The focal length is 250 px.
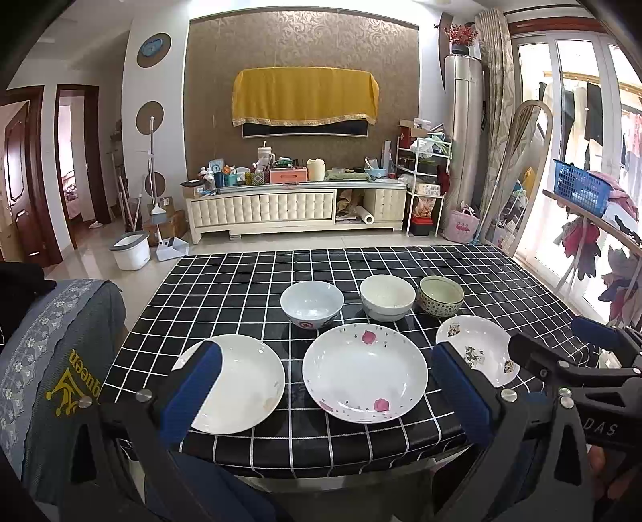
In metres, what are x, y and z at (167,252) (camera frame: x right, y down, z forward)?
(-1.143, -0.121, 1.526)

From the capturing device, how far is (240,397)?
1.002 ft

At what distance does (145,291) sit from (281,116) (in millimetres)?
1605

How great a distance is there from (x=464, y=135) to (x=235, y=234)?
2080mm

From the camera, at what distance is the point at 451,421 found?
0.272 meters

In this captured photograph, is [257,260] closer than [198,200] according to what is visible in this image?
Yes

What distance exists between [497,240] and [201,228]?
2.655 metres

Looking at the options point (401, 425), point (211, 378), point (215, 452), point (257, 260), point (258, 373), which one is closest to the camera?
point (211, 378)

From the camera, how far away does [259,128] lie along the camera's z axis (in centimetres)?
169.1

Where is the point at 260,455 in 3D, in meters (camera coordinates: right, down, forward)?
(-0.081, 0.234, 0.237)

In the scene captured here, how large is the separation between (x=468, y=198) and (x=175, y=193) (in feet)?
8.662

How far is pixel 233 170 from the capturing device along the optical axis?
1649 millimetres

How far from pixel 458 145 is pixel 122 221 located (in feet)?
12.790

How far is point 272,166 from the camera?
167.0 centimetres

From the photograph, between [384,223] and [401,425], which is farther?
[384,223]

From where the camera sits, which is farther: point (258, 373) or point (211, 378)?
point (258, 373)

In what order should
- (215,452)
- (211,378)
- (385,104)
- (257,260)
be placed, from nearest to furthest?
1. (211,378)
2. (215,452)
3. (257,260)
4. (385,104)

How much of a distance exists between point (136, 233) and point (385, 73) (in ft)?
8.072

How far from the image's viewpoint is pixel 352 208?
207.0 cm

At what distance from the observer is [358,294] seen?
548 mm

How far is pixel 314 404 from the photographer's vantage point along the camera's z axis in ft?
1.027

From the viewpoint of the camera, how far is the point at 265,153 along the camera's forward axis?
5.478 ft

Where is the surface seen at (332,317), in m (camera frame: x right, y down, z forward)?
(0.013, 0.082, 0.415)
